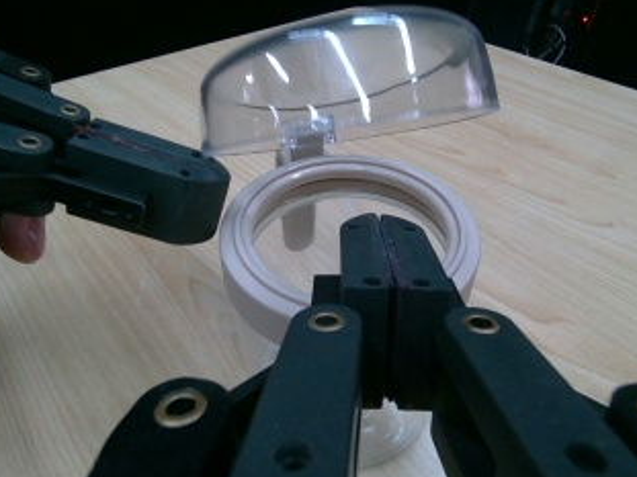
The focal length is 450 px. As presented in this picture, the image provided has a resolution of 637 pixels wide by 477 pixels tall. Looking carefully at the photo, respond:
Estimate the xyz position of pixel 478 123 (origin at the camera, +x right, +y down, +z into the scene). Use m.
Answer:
(0.137, -0.098, 0.374)

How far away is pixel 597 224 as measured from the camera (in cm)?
27.5

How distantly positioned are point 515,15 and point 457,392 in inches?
62.55

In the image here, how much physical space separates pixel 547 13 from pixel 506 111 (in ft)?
5.00

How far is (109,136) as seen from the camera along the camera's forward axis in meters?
0.12

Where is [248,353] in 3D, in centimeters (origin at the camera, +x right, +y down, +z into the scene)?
(-3.2, 5.4, 21.1)

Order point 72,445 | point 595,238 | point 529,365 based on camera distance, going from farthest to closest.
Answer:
point 595,238 > point 72,445 > point 529,365

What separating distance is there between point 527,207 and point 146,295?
9.43 inches

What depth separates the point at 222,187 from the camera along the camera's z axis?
124 mm

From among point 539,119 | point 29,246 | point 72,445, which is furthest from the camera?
point 539,119

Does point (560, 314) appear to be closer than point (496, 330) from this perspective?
No

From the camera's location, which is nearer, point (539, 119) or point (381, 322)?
point (381, 322)

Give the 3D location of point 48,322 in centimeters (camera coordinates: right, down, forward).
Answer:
(-13.4, 4.2, 22.7)

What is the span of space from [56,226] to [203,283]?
11.3cm

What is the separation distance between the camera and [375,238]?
0.319 ft

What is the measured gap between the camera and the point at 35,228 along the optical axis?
0.15 metres

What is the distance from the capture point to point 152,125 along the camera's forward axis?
378 millimetres

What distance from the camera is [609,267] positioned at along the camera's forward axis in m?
0.25

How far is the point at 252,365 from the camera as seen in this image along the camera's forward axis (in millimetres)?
206

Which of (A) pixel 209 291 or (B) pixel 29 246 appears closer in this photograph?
(B) pixel 29 246

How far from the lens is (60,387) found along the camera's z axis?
0.657 ft

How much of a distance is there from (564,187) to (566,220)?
1.52 inches

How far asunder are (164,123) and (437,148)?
227 millimetres
